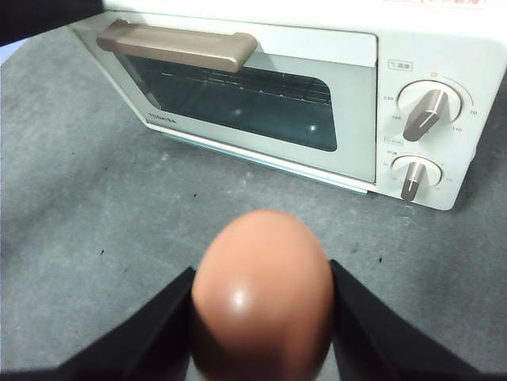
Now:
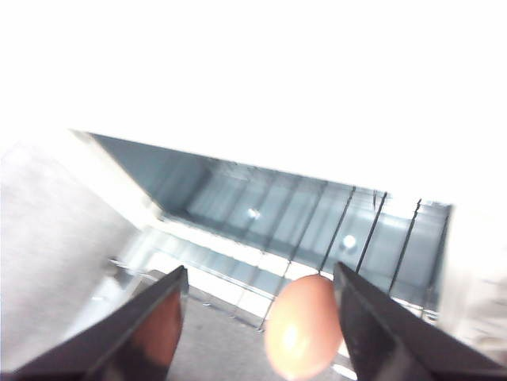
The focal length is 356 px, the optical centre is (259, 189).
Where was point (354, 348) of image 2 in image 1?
on the gripper
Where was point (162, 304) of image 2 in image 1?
on the gripper
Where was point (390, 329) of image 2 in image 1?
on the gripper
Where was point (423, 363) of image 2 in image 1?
on the gripper
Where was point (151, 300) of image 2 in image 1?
on the gripper
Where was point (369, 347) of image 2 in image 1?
on the gripper
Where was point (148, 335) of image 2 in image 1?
on the gripper
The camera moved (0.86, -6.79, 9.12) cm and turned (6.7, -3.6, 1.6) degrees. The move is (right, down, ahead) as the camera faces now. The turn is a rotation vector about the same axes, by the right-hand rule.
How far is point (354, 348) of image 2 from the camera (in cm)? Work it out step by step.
Same point in image 1: it moves with the camera, so can't triangulate
Depth ≈ 10.2 cm
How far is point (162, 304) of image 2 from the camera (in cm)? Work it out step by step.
Same point in image 1: it moves with the camera, so can't triangulate
Depth ≈ 9.6 cm
